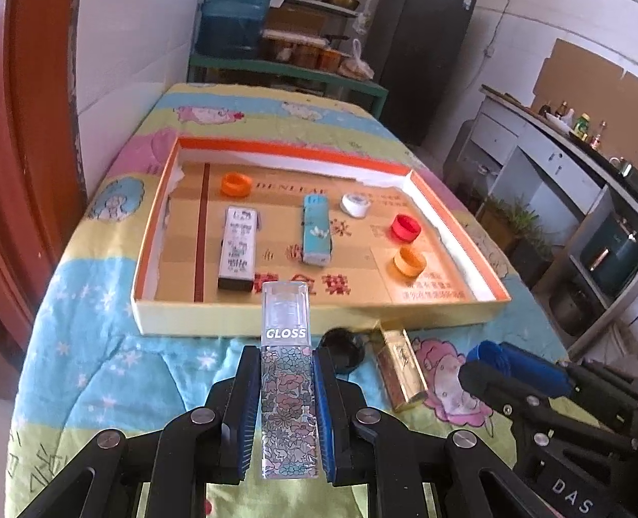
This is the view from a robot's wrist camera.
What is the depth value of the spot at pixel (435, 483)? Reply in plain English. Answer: The camera is separated from the spot at pixel (435, 483) by 6.3 centimeters.
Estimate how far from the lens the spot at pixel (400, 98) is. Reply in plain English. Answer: In this image, the depth of the spot at pixel (400, 98) is roughly 210.4 centimeters.
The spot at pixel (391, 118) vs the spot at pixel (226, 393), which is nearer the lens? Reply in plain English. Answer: Of the spot at pixel (391, 118) and the spot at pixel (226, 393), the one in front from the camera's view is the spot at pixel (226, 393).
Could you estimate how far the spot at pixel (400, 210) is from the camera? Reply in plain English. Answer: From where the picture was taken, the spot at pixel (400, 210) is about 36.4 centimeters away.
